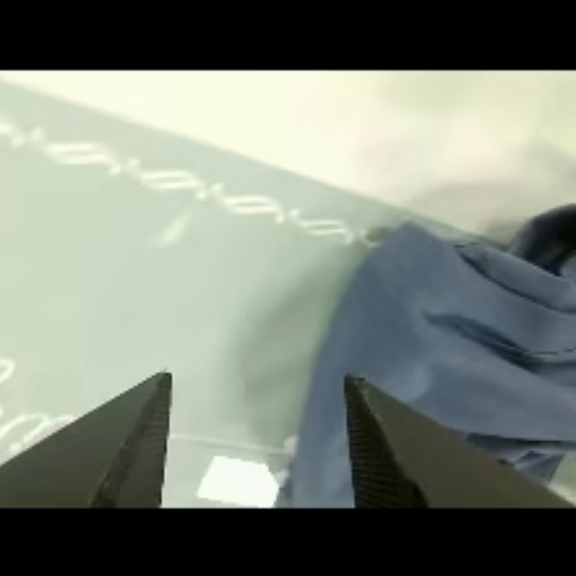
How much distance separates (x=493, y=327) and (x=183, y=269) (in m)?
0.17

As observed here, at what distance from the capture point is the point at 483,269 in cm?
32.4

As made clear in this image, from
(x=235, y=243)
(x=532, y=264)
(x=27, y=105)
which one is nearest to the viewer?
(x=27, y=105)

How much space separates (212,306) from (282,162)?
0.07 m

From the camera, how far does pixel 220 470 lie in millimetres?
307

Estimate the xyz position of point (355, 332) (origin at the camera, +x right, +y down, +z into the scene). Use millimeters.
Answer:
(33, 22, 306)

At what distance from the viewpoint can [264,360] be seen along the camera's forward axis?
29.6 centimetres

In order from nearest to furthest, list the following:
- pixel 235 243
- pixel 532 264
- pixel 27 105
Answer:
pixel 27 105, pixel 235 243, pixel 532 264

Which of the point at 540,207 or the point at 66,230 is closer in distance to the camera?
the point at 66,230

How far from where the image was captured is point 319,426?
31.5cm

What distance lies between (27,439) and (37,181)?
0.11 metres

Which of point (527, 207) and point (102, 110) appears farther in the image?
point (527, 207)

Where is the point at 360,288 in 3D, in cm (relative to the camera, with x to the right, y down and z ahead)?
(3.5, 0.0, 30.1)

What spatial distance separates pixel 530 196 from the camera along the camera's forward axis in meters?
0.32

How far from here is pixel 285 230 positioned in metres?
0.28

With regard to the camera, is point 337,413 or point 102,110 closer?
point 102,110

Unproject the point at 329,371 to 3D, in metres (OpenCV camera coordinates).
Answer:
(0.020, 0.041, 0.308)

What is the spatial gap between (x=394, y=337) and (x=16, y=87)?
7.90 inches

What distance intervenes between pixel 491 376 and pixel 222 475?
5.89 inches

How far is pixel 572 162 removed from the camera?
31.7 centimetres

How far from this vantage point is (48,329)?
255mm

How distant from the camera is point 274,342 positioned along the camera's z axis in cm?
29.5

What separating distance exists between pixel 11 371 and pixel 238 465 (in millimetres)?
118
